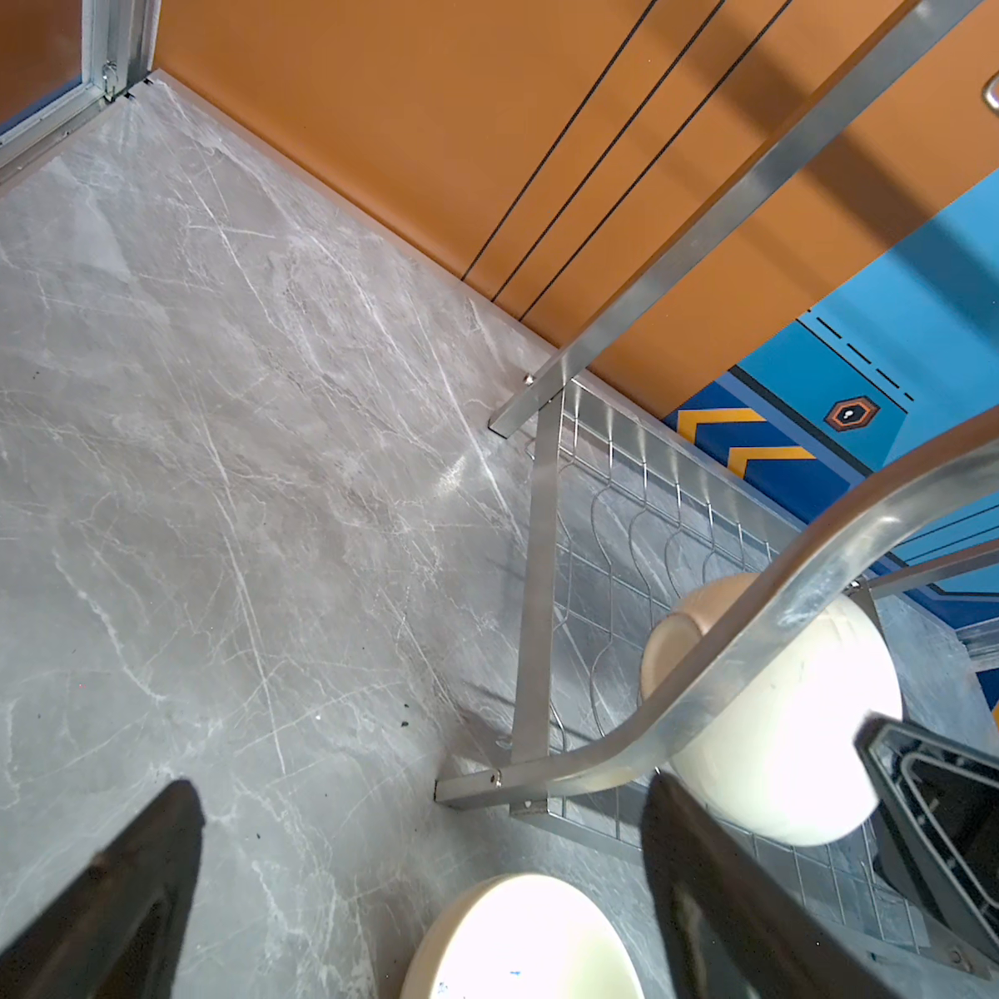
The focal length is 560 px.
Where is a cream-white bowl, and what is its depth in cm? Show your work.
Location: (524, 938)
Edges: (424, 936), (618, 936)
Span in the image = 618 − 424 = 194 px
True span ≈ 8.5 cm
Distance from the camera = focal length × true span ÷ span in the image = 560 × 8.5 ÷ 194 = 24.5 cm
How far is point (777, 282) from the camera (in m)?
0.504
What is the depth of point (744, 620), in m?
0.180
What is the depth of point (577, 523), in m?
0.457
